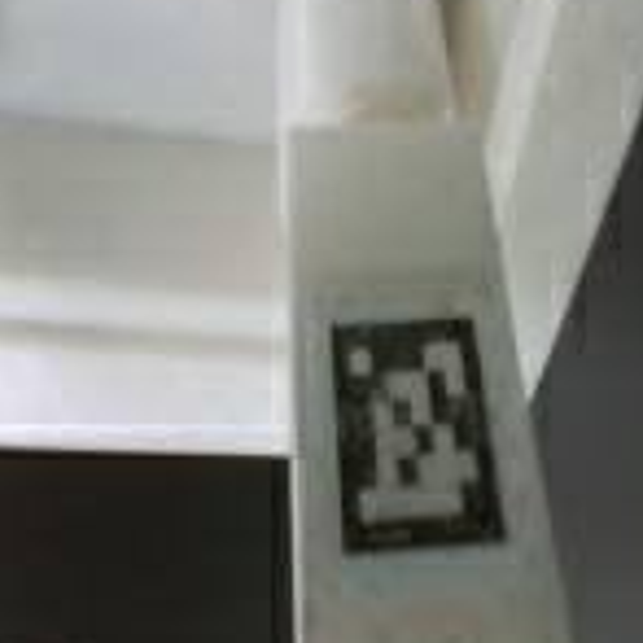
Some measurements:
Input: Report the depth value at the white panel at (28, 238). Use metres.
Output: 0.14 metres
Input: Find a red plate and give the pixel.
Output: There isn't a red plate in this view.
